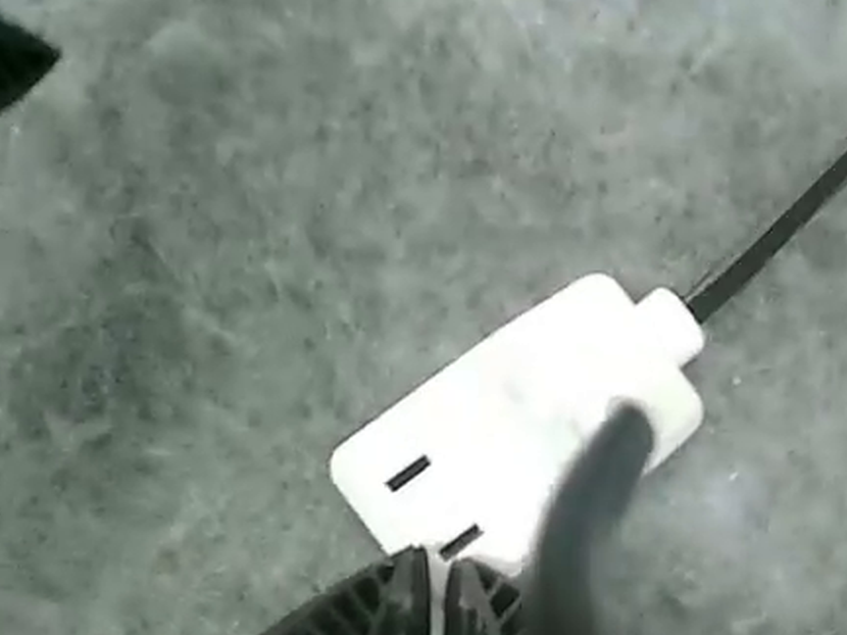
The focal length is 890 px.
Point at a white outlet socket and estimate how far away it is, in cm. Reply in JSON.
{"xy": [520, 412], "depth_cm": 14.5}
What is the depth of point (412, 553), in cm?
12.7
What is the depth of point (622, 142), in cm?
15.9
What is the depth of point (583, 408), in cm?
14.6
